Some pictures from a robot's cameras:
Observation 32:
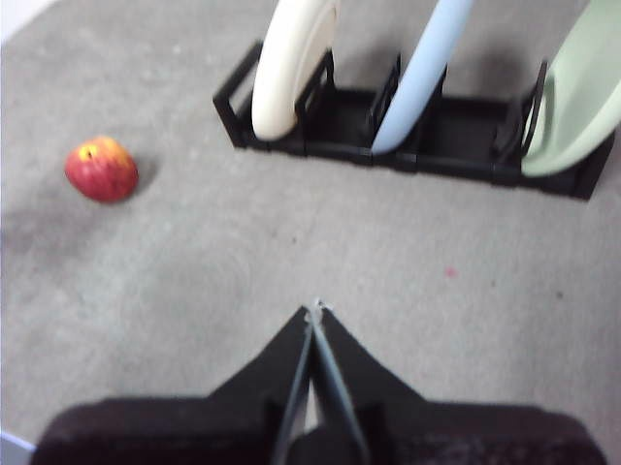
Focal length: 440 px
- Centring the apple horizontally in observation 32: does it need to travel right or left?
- right
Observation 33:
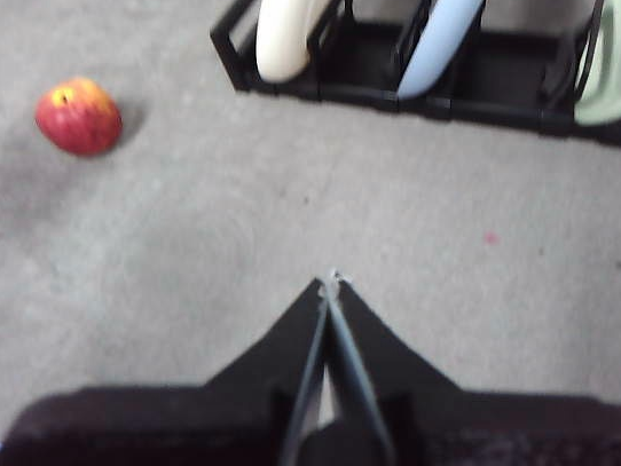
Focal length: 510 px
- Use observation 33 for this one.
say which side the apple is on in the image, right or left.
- left
